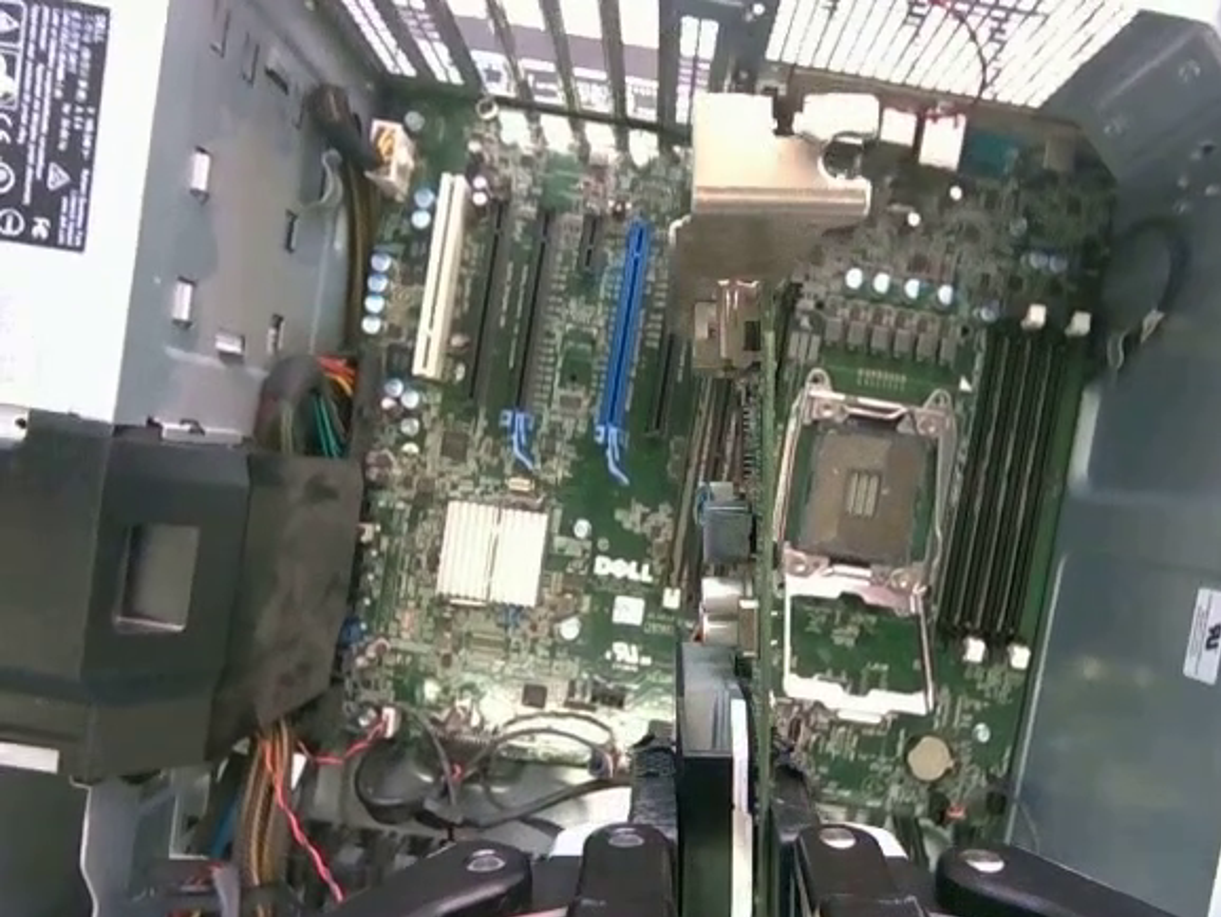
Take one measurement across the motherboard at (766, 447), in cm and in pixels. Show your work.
Actual size ≈ 30.3 cm
Endpoints: (386, 379), (1057, 500)
Apparent size = sqrt((1057 - 386)^2 + (500 - 379)^2) = 682 px
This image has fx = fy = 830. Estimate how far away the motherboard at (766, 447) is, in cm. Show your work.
Depth = focal length * actual size / apparent size = 830 * 30.3 / 682 = 36.9 cm
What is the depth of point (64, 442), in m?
0.219
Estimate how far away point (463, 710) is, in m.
0.374
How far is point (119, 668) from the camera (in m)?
0.232
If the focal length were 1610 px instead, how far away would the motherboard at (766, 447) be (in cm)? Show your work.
Depth = focal length * actual size / apparent size = 1610 * 30.3 / 682 = 71.5 cm
